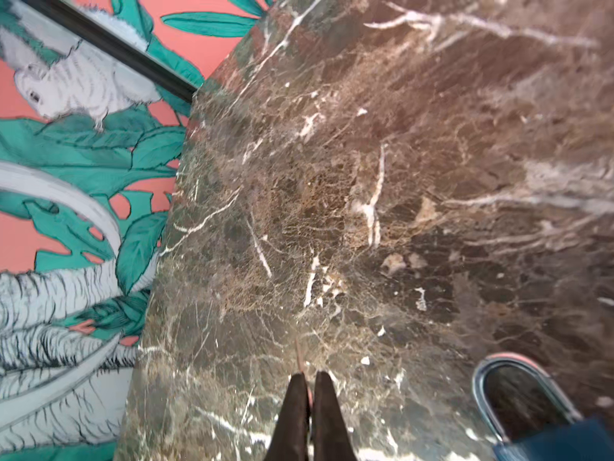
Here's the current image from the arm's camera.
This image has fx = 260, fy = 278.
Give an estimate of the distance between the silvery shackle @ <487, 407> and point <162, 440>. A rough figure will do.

38 cm.

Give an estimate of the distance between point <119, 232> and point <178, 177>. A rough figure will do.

15 cm.

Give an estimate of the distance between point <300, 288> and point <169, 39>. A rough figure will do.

56 cm.

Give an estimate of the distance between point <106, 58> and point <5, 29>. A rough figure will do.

13 cm.

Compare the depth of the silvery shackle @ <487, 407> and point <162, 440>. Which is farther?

Point <162, 440>.

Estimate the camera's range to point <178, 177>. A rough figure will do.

54 cm.

